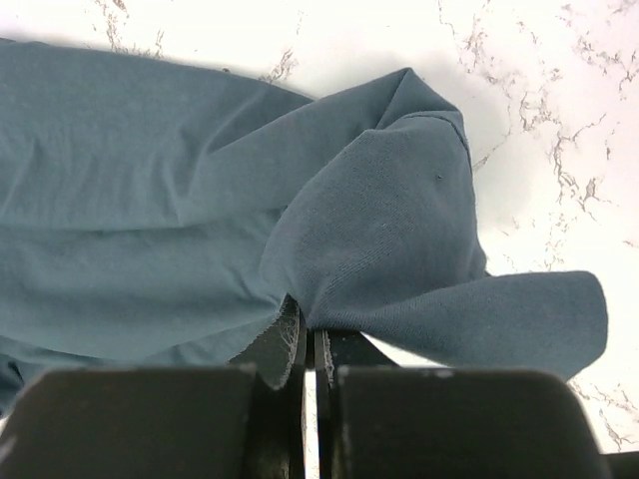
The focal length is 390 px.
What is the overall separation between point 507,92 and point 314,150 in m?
0.119

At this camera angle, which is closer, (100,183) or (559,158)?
(559,158)

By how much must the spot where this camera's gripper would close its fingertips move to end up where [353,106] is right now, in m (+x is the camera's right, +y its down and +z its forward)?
(0.023, -0.100, 0.080)

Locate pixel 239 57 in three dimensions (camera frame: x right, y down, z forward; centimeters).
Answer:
(-5.2, -12.2, 25.9)

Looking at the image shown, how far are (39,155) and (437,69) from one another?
0.291 m

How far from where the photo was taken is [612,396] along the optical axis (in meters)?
0.245

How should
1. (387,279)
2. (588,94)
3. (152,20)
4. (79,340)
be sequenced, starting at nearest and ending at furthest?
1. (387,279)
2. (588,94)
3. (152,20)
4. (79,340)

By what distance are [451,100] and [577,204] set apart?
0.319ft

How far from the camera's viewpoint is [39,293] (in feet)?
0.995

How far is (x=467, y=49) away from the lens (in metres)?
0.229

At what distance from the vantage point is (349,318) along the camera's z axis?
4.24 inches

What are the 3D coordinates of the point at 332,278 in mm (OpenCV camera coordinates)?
(5, 12, 124)

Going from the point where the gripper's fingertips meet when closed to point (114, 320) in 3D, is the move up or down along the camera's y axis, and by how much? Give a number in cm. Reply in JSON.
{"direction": "down", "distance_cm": 3.9}

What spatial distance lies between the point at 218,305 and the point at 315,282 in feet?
0.567

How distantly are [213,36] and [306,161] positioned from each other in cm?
11.2

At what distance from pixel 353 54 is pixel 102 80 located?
179mm

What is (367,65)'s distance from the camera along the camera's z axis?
0.242m

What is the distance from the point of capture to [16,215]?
0.298m

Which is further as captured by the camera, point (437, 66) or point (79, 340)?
point (79, 340)

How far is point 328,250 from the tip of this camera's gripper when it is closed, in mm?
24

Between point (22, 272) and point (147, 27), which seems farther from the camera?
point (22, 272)

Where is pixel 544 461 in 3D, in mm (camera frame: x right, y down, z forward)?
(17, 17, 29)

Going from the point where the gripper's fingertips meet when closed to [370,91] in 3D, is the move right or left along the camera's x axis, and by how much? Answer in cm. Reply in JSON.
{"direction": "right", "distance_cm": 3.3}

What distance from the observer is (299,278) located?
0.414 feet

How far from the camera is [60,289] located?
0.301 metres

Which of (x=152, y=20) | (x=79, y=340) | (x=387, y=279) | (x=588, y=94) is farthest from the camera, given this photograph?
(x=79, y=340)

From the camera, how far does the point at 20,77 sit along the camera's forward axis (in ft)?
0.923
